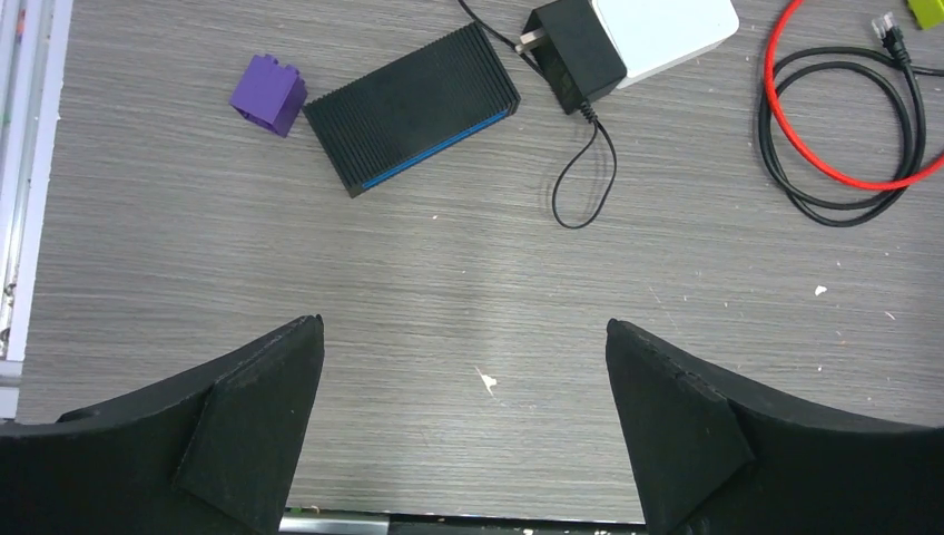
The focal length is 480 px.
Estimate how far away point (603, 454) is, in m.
0.362
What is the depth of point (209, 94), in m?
0.343
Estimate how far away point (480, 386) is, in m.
0.355
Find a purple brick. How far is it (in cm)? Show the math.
Location: (269, 94)
Opposite edges: (256, 122), (284, 67)
Apparent span = sqrt((284 - 256)^2 + (122 - 67)^2) = 62 px
True span: about 4.2 cm
Depth = focal length * true span / apparent span = 480 * 4.2 / 62 = 32.5 cm
